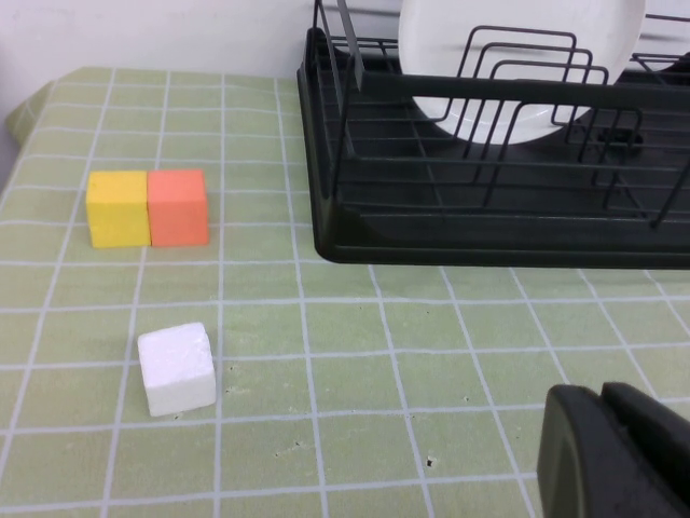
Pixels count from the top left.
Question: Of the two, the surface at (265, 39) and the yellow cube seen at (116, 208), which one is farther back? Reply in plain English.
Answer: Of the surface at (265, 39) and the yellow cube seen at (116, 208), the one farther from the camera is the surface at (265, 39).

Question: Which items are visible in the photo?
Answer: The photo shows a yellow cube, an orange-red cube, a white cube, a black dish rack, a white plate, a tiled surface and part of a dark gripper.

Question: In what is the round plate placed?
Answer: The round plate is placed in the dish rack.

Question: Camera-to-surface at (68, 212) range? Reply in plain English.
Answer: Along the camera's viewing axis, the surface at (68, 212) is 451 mm out.

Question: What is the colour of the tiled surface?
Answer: The tiled surface is green with pale grout lines.

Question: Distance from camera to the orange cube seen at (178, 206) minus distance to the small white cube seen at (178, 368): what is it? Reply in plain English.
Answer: The orange cube seen at (178, 206) is farther from the camera than the small white cube seen at (178, 368) by 96 mm.

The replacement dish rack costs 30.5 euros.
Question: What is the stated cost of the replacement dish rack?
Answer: The stated cost of the replacement dish rack is 30.5 euros.

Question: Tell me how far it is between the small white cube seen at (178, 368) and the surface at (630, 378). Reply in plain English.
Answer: The segment joining the small white cube seen at (178, 368) and the surface at (630, 378) has a length of 250 mm.

